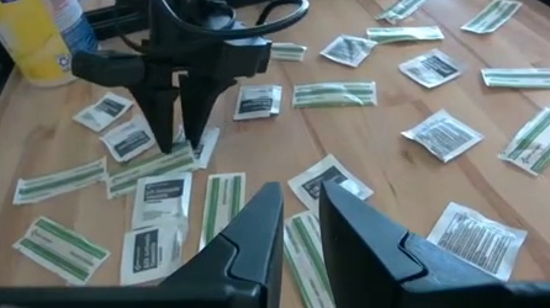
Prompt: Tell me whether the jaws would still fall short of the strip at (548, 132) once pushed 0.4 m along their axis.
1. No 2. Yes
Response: 1. No

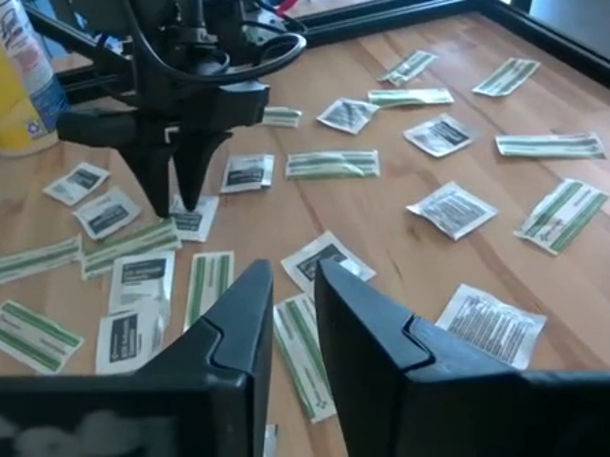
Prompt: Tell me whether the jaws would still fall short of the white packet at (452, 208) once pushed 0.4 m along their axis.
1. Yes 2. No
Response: 2. No

